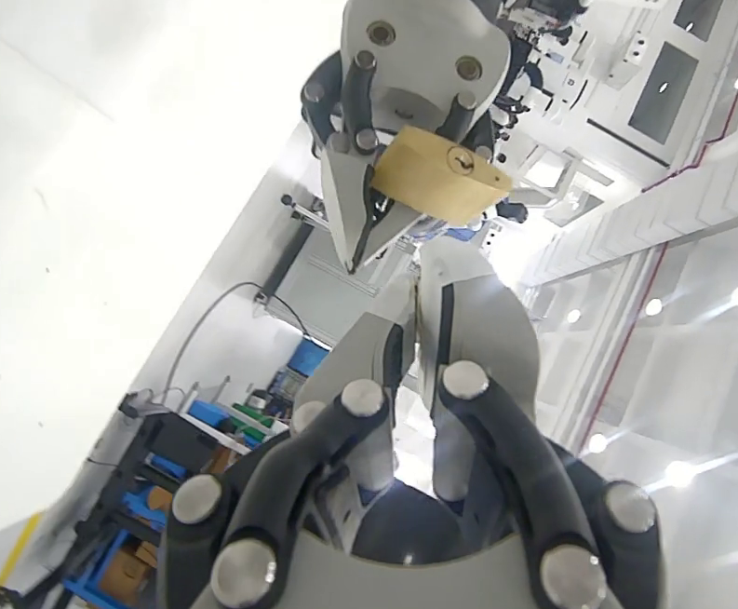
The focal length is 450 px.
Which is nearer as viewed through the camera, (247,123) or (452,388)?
(452,388)

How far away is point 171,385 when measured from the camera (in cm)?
268.7

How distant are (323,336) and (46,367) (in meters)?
2.978

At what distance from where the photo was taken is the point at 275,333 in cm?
453.5

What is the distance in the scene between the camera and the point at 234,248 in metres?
2.516

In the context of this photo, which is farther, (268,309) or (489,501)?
(268,309)

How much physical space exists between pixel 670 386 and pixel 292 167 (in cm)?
349.3

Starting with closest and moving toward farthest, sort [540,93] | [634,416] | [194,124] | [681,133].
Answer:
[194,124] → [634,416] → [540,93] → [681,133]

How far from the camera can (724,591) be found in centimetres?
249.8

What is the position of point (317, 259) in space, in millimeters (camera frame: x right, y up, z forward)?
(-363, 339, 3393)

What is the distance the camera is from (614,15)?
5268mm

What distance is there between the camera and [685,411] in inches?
132.08

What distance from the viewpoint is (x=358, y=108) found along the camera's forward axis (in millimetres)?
170

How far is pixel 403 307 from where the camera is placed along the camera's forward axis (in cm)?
11.8

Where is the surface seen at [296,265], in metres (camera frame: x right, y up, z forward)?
(-0.523, 0.289, 3.389)

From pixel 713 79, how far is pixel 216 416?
22.607 feet

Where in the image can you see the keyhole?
[459,158]

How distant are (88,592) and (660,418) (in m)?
4.138
